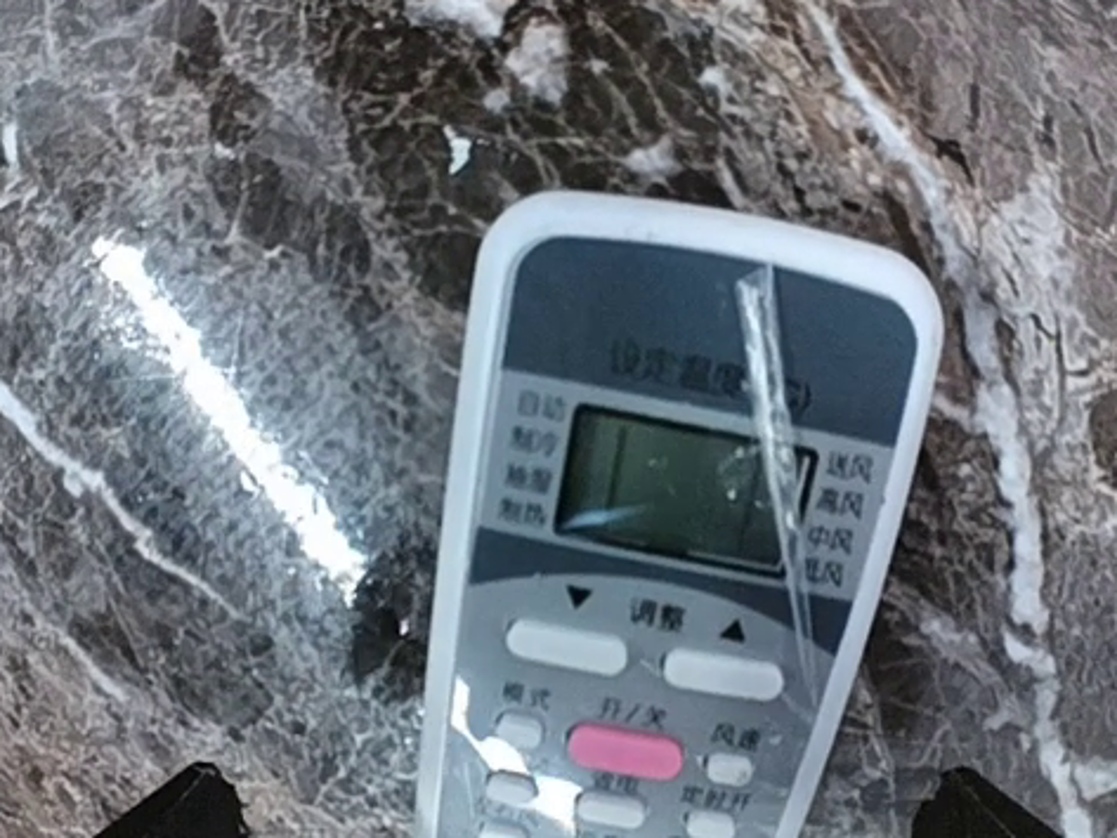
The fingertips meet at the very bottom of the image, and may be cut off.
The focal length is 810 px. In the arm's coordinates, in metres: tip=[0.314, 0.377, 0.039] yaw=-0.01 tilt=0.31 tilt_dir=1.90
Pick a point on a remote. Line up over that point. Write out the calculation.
Remote: pixel (662, 626)
Going straight down, the gripper lands at: (587, 803)
Error right in the picture ≈ 0.009 m
Error up in the picture ≈ 0.027 m
Picture right, in the arm's axes = (cos(yaw), sin(yaw)) = (cos(-0.01), sin(-0.01)) = (1.000, -0.010)
Picture up, in the arm's axes = (-sin(yaw), cos(yaw)) = (0.010, 1.000)
Move = error right · picture right + error up · picture up = 0.009 · (1.000, -0.010) + 0.027 · (0.010, 1.000) = (0.009, 0.027) m
Goal = tip + move = (0.314, 0.377) + (0.009, 0.027) = (0.323, 0.404) m
Distance to move = √(0.009² + 0.027²) = 0.028 m
Already lined up (within 0.02 m)? 0.028 ≥ 0.02, so no
